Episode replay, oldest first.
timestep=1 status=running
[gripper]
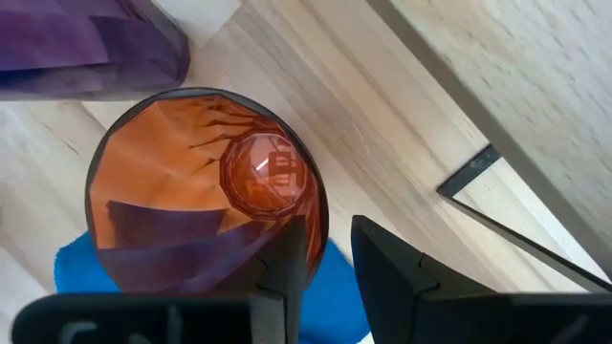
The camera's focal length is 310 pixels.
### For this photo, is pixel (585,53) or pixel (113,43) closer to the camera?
Pixel (113,43)

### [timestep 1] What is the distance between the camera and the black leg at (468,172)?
200 mm

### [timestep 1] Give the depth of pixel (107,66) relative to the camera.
138 mm

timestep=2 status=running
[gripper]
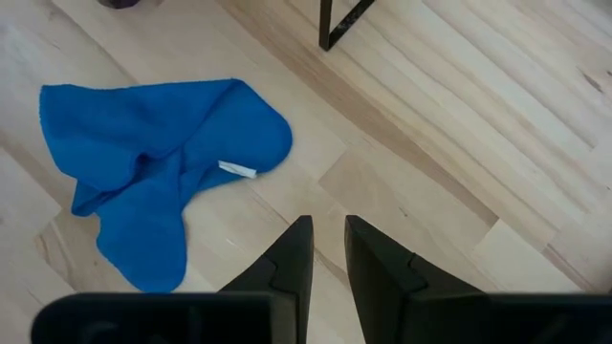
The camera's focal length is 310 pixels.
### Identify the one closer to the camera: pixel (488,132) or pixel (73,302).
Pixel (73,302)

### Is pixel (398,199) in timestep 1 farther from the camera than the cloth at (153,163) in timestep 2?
No

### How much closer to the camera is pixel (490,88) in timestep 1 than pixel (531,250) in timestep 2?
99 mm

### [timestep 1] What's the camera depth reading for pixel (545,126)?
191 mm

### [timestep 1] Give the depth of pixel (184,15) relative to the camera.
206 mm

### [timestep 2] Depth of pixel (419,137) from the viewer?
300 mm

